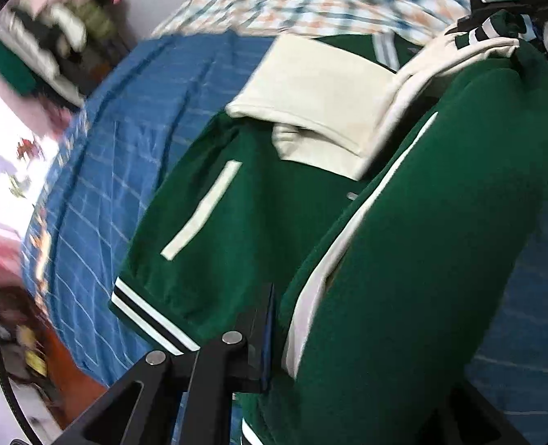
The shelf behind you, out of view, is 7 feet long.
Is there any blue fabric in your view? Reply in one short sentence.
Yes, there is blue fabric beneath the garment.
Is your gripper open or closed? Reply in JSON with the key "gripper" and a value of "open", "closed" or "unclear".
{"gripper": "unclear"}
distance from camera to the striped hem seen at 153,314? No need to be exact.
Approximately 262 millimeters
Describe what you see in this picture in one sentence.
A dark green garment with white panels and striped trim lies on blue patterned fabric, with part of it raised close to the camera near the black gripper.
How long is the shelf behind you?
7 feet long
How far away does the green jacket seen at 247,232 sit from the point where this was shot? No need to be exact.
Approximately 271 millimeters
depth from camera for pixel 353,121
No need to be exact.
Approximately 293 millimeters
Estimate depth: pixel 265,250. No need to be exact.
Approximately 259 millimeters
